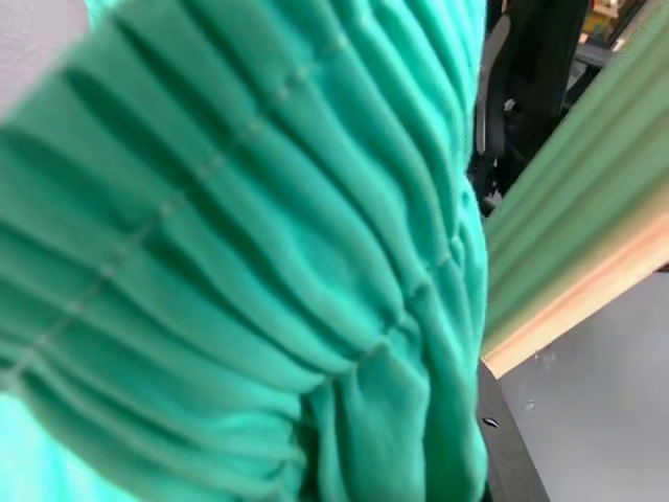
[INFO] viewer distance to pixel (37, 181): 8.2 cm
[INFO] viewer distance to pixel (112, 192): 8.6 cm
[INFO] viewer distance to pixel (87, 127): 8.2 cm
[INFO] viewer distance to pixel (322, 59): 9.1 cm
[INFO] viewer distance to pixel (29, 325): 8.3 cm
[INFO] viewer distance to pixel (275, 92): 8.9 cm
